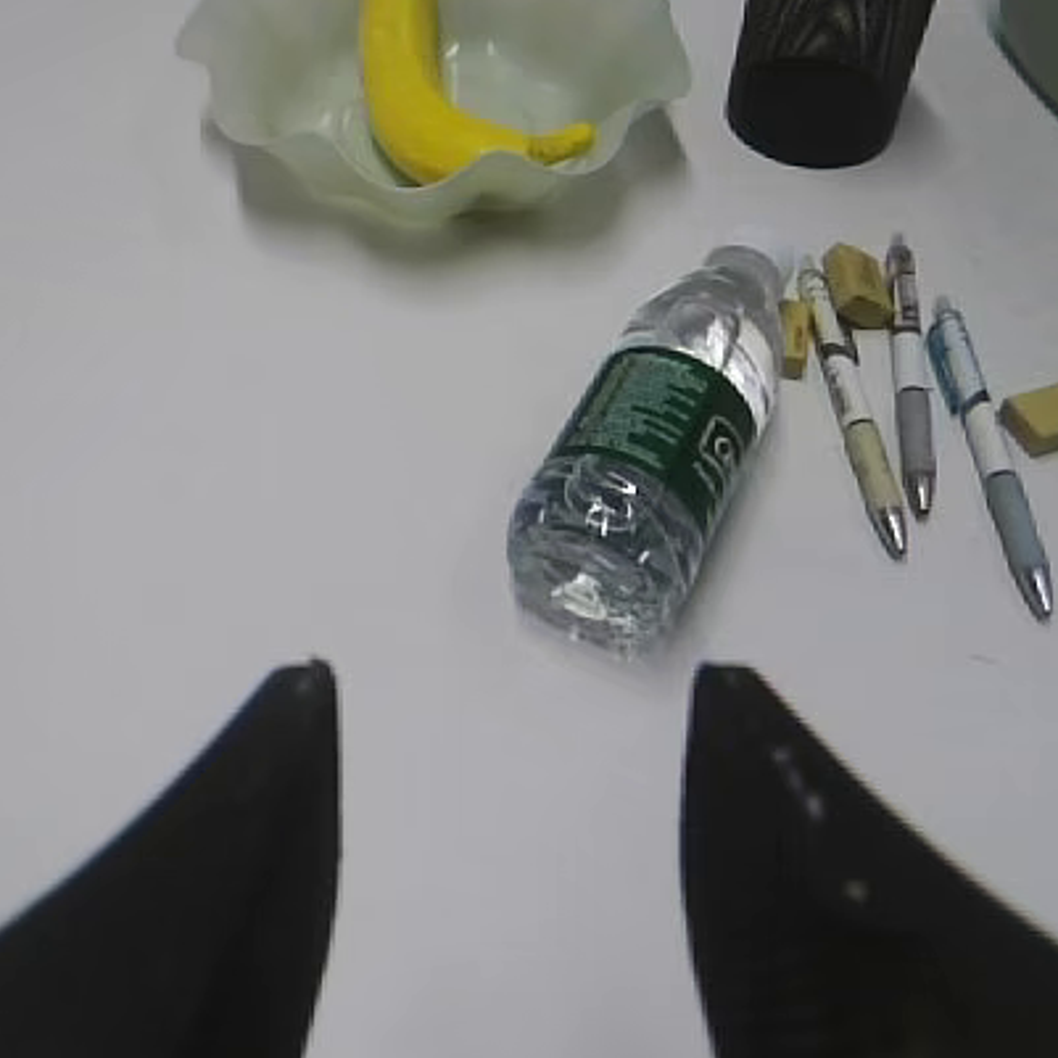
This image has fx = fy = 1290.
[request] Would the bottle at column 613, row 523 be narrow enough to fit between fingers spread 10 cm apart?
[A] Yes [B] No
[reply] A
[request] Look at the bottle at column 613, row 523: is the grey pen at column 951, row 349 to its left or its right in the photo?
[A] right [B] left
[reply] A
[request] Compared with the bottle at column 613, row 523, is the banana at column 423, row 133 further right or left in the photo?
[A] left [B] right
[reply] A
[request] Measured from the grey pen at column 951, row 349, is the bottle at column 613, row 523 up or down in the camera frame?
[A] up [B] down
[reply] B
